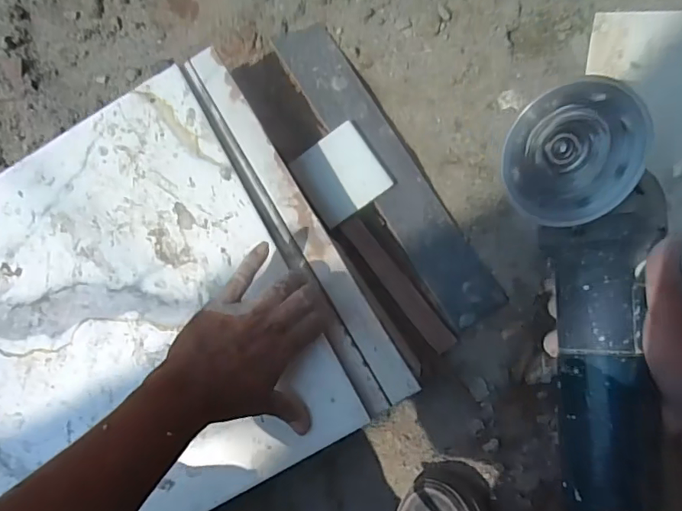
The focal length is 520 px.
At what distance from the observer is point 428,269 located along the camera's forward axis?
55.6 centimetres

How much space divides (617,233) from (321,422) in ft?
0.957

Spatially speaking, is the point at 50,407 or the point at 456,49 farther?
the point at 456,49

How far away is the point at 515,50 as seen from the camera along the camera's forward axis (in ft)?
1.894

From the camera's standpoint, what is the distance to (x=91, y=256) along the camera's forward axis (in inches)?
20.54

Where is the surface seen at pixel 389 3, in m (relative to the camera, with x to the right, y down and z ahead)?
(0.056, -0.289, 0.601)

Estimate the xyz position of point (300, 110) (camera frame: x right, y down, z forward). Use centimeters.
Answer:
(-4.7, -16.8, 60.6)

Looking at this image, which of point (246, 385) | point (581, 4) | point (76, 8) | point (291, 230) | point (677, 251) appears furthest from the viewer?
point (76, 8)

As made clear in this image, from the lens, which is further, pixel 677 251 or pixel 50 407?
pixel 50 407

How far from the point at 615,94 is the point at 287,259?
30.1 centimetres

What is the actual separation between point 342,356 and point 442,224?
7.04 inches

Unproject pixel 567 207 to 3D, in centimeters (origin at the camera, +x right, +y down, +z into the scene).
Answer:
(14.3, -3.0, 33.2)

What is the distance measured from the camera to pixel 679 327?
30.5 cm

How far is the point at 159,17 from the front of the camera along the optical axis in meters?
0.659

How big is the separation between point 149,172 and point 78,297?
0.142 meters

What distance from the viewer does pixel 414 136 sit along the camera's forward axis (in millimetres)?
586

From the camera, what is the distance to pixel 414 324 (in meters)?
0.561

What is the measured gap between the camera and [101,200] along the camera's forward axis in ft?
1.738

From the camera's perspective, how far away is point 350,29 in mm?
608

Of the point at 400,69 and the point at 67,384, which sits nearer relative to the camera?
the point at 67,384

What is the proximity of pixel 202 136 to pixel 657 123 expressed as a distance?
0.450m

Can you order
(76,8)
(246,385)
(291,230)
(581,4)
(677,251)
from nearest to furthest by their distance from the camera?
(677,251) → (246,385) → (291,230) → (581,4) → (76,8)

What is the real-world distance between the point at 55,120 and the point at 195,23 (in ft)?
0.694
